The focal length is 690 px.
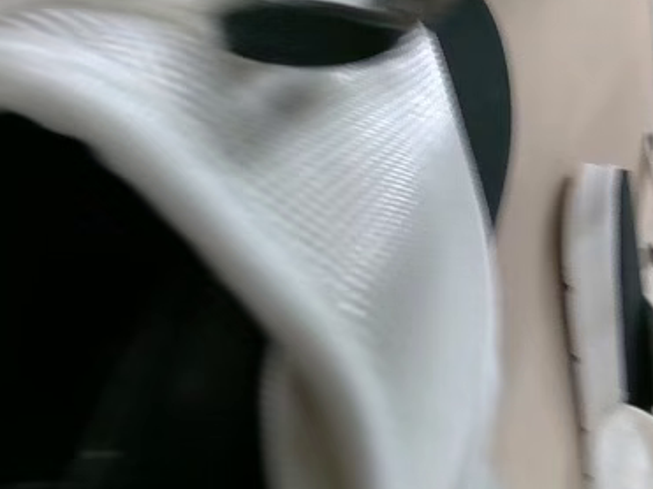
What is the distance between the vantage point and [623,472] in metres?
0.332

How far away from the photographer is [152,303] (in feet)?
0.245

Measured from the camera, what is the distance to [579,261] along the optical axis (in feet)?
0.978

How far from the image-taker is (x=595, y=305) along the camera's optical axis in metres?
0.299

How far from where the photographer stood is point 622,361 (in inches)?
12.30

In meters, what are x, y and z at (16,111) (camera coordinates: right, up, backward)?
(-0.031, 0.014, -0.073)

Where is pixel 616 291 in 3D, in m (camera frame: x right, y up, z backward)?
(0.131, -0.021, -0.299)

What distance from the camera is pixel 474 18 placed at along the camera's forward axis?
8.15 inches

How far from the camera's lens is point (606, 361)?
30.7cm

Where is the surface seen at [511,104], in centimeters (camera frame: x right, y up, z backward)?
(6.5, 4.9, -23.3)

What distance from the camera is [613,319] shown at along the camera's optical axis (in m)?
0.300

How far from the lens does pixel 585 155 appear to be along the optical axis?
0.321 metres
